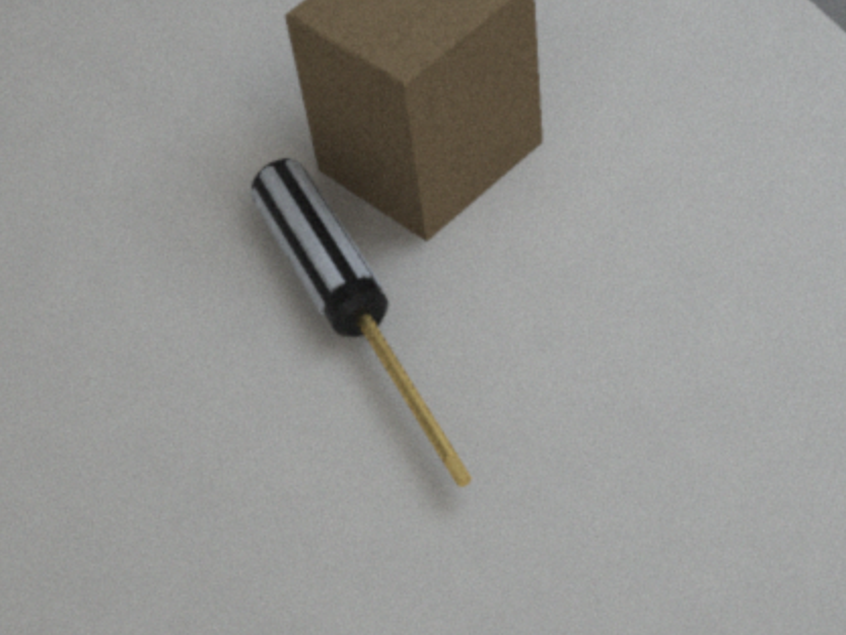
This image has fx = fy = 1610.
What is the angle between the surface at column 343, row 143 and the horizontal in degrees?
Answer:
90
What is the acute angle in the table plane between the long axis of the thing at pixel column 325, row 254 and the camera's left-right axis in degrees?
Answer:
64
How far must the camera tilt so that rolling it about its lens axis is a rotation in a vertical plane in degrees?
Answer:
51
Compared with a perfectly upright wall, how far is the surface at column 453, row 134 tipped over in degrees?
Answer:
0
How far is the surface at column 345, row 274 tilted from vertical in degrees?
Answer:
84
